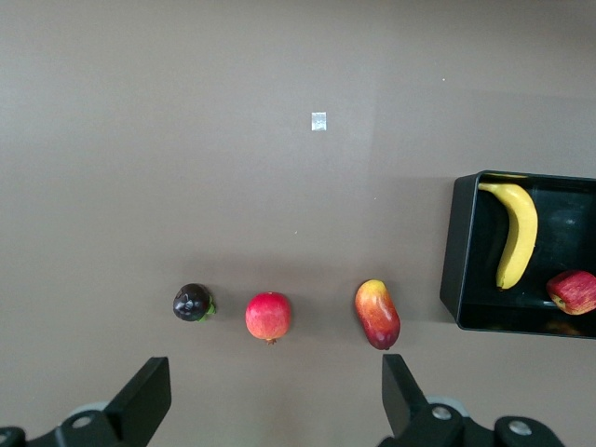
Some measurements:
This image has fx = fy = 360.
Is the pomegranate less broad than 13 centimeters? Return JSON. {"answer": true}
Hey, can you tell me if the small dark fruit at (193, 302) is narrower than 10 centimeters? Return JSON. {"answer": true}
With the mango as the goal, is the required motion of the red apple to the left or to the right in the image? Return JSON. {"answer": "left"}
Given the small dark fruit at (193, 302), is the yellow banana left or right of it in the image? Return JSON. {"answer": "right"}
